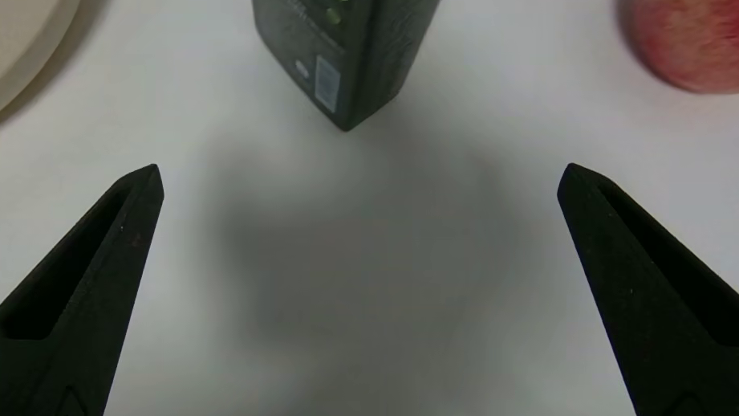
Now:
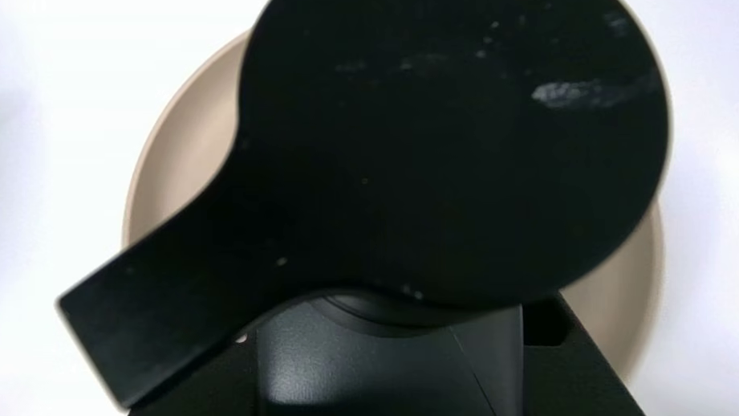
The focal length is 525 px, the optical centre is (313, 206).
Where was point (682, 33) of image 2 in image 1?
out of view
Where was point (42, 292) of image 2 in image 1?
out of view
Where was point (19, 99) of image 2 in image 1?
out of view
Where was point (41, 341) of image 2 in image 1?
out of view
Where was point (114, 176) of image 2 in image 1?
out of view
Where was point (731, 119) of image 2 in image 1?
out of view
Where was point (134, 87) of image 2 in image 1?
out of view
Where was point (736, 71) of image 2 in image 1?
out of view
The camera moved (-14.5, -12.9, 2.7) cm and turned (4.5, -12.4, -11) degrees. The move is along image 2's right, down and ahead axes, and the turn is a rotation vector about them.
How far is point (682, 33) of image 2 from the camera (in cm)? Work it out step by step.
Same point in image 1: out of view, so can't triangulate
Depth ≈ 28.2 cm
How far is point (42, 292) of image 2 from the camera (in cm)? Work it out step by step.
Same point in image 1: out of view, so can't triangulate
Depth ≈ 25.7 cm
